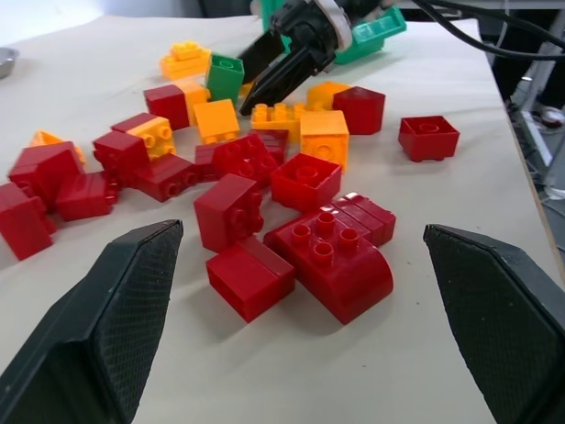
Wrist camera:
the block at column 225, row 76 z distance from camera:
31.5 cm
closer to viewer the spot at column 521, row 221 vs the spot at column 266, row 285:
the spot at column 266, row 285
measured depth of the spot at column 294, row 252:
16.8 cm
